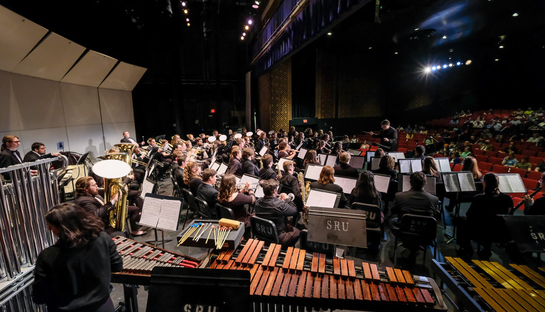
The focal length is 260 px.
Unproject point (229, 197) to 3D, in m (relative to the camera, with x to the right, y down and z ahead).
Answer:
(-0.67, 0.64, 3.99)

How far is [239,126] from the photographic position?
55.6 feet

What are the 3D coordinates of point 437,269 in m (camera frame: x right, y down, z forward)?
(1.72, 1.18, 2.70)

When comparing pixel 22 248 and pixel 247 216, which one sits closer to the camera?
pixel 22 248

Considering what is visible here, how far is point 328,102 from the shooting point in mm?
17141

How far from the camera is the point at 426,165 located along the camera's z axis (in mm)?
5242

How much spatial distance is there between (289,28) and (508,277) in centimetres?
729

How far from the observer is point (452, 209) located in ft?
19.4

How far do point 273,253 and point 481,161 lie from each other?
892 cm

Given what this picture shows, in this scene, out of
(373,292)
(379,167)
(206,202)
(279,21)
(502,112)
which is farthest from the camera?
(502,112)

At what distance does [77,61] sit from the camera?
30.3ft

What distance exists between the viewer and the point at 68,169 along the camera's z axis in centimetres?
696

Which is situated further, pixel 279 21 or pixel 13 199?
pixel 279 21

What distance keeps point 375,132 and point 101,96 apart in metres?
15.7

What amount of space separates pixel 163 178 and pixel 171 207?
21.7 ft

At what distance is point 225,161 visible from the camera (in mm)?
8789

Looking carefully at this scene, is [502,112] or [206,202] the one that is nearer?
[206,202]

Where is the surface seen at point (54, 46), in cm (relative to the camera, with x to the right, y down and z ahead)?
(-657, -330, 780)

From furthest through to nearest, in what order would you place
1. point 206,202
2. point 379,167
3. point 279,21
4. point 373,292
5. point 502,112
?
point 502,112 → point 279,21 → point 379,167 → point 206,202 → point 373,292

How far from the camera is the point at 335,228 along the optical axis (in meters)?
2.63

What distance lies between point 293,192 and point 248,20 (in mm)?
9185

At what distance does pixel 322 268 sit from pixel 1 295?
287 centimetres

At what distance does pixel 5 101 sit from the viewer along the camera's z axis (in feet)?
23.7
